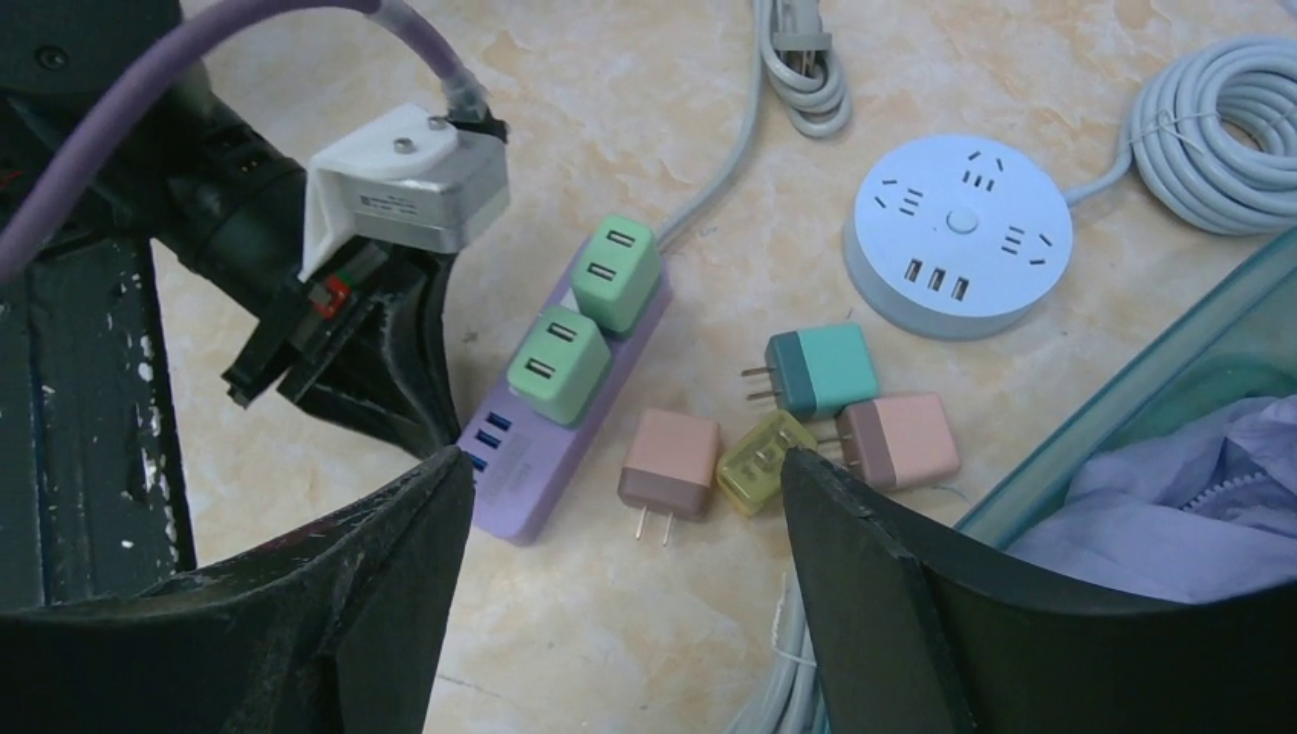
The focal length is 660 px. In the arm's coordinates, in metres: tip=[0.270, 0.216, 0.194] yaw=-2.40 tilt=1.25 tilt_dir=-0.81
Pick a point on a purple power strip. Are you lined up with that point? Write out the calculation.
Purple power strip: at (525, 450)
Going straight down, the gripper lands at: (650, 555)
Offset right in the picture ≈ -0.057 m
Offset up in the picture ≈ 0.044 m
Picture right, in the arm's axes = (cos(yaw), sin(yaw)) = (cos(-2.40), sin(-2.40)) = (-0.737, -0.675)
Picture up, in the arm's axes = (-sin(yaw), cos(yaw)) = (0.675, -0.737)
Move = offset right × picture right + offset up × picture up = -0.057 × (-0.737, -0.675) + 0.044 × (0.675, -0.737) = (0.072, 0.006) m
Target = tip + move = (0.270, 0.216) + (0.072, 0.006) = (0.342, 0.222) m
Length of the move = √(0.072² + 0.006²) = 0.072 m
Lined up (within 0.02 m)? 0.072 ≥ 0.02, so no
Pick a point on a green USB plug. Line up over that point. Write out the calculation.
Green USB plug: at (565, 358)
Going straight down, the gripper lands at: (650, 555)
Offset right in the picture ≈ -0.033 m
Offset up in the picture ≈ 0.069 m
Picture right, in the arm's axes = (cos(yaw), sin(yaw)) = (cos(-2.40), sin(-2.40)) = (-0.737, -0.675)
Picture up, in the arm's axes = (-sin(yaw), cos(yaw)) = (0.675, -0.737)
Move = offset right × picture right + offset up × picture up = -0.033 × (-0.737, -0.675) + 0.069 × (0.675, -0.737) = (0.071, -0.029) m
Target = tip + move = (0.270, 0.216) + (0.071, -0.029) = (0.341, 0.187) m
Length of the move = √(0.071² + (-0.029)²) = 0.077 m
Lined up before the move (within 0.02 m)? 0.077 ≥ 0.02, so no
